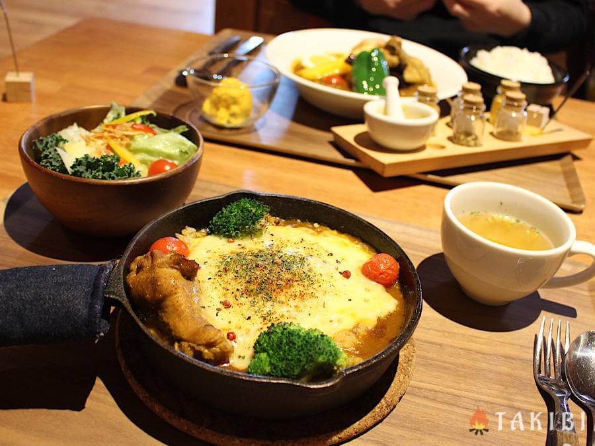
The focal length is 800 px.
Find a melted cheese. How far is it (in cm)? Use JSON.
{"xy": [285, 283], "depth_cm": 48.5}
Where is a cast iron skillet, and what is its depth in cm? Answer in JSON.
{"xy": [258, 386], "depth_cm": 40.0}
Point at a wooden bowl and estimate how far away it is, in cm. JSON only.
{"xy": [107, 194], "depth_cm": 51.1}
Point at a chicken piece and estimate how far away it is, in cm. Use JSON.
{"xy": [176, 303], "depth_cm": 43.9}
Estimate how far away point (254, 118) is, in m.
0.753
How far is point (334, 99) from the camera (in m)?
0.768
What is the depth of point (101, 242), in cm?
55.7
